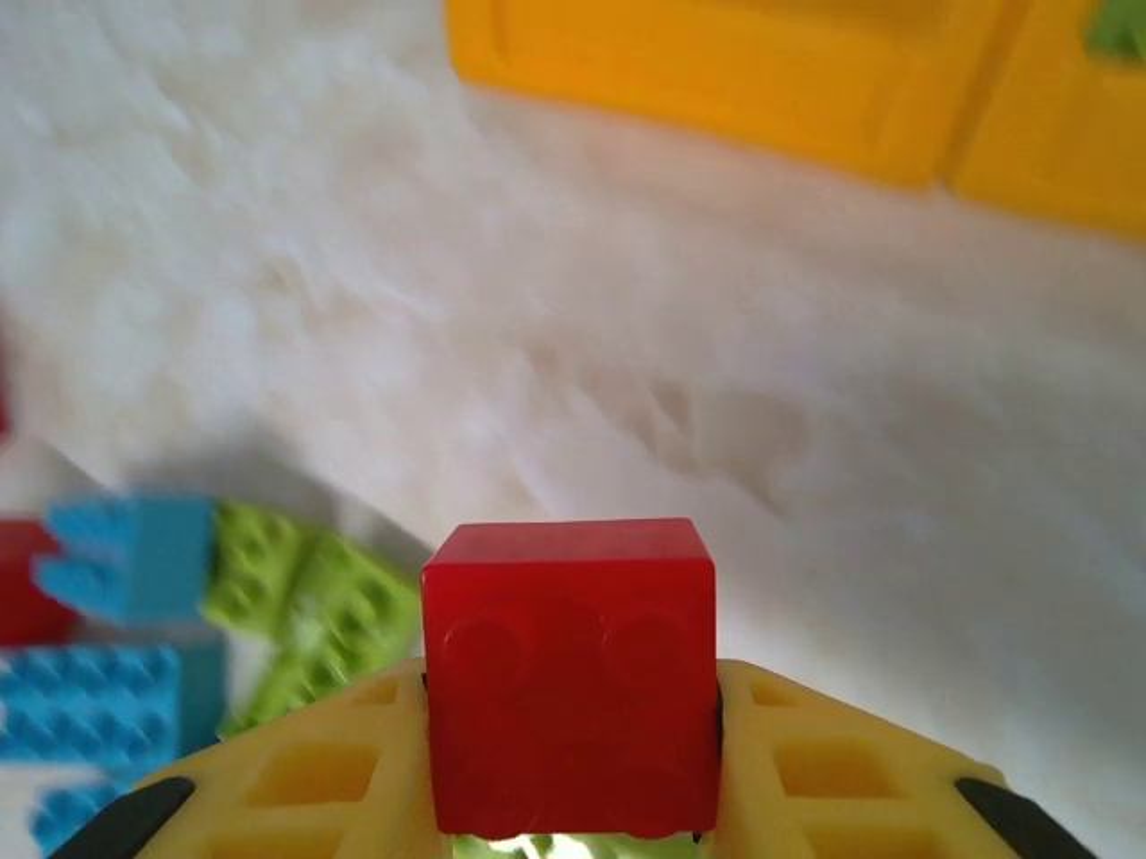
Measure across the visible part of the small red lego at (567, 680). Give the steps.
True size ≈ 3.1 cm
Edges: (429, 685), (715, 676)
Apparent size = √((715 - 429)² + (685 - 676)²) = 286 px
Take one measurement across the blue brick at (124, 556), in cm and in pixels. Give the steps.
True size ≈ 3.1 cm
Edges: (124, 496), (124, 623)
Apparent size = 623 - 496 = 127 px
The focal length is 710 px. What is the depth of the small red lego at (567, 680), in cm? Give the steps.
Distance = focal length · true size / apparent size = 710 · 3.1 / 286 = 7.7 cm
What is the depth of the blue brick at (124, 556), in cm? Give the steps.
Distance = focal length · true size / apparent size = 710 · 3.1 / 127 = 17.3 cm
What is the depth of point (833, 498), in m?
0.165
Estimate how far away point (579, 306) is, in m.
0.191
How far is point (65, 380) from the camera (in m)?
0.242
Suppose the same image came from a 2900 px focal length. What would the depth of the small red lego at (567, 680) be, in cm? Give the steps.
Distance = focal length · true size / apparent size = 2900 · 3.1 / 286 = 31.4 cm
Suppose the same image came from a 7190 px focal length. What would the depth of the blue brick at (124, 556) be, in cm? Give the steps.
Distance = focal length · true size / apparent size = 7190 · 3.1 / 127 = 175.5 cm
